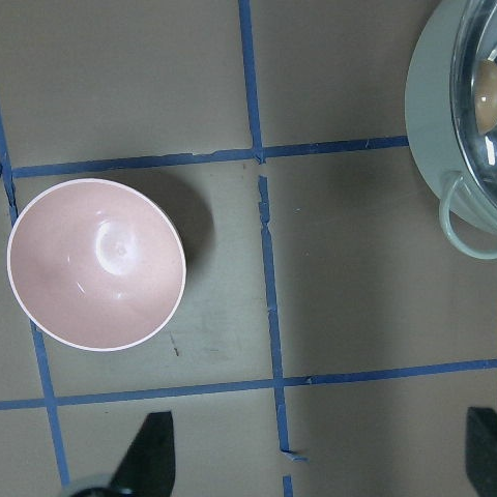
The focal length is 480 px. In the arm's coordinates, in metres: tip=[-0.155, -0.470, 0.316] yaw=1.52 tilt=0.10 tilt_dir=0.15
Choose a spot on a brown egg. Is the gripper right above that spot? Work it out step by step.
Brown egg: at (491, 88)
Spot straight below the gripper: (285, 244)
Error right in the image ≈ 0.165 m
Error up in the image ≈ 0.139 m
Image right, in the arm's axes = (cos(yaw), sin(yaw)) = (cos(1.52), sin(1.52)) = (0.051, 0.999)
Image up, in the arm's axes = (-sin(yaw), cos(yaw)) = (-0.999, 0.051)
Move = error right × image right + error up × image up = 0.165 × (0.051, 0.999) + 0.139 × (-0.999, 0.051) = (-0.130, 0.172) m
Goal = tip + move = (-0.155, -0.470) + (-0.130, 0.172) = (-0.285, -0.298) m
Length of the move = √((-0.130)² + 0.172²) = 0.216 m
Lined up (within 0.02 m)? 0.216 ≥ 0.02, so no
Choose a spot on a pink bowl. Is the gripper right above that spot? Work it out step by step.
Pink bowl: at (97, 269)
Spot straight below the gripper: (285, 244)
Error right in the image ≈ -0.182 m
Error up in the image ≈ -0.020 m
Image right, in the arm's axes = (cos(yaw), sin(yaw)) = (cos(1.52), sin(1.52)) = (0.051, 0.999)
Image up, in the arm's axes = (-sin(yaw), cos(yaw)) = (-0.999, 0.051)
Move = error right × image right + error up × image up = -0.182 × (0.051, 0.999) + (-0.020) × (-0.999, 0.051) = (0.011, -0.183) m
Goal = tip + move = (-0.155, -0.470) + (0.011, -0.183) = (-0.144, -0.653) m
Length of the move = √(0.011² + (-0.183)²) = 0.183 m
Lined up (within 0.02 m)? 0.183 ≥ 0.02, so no
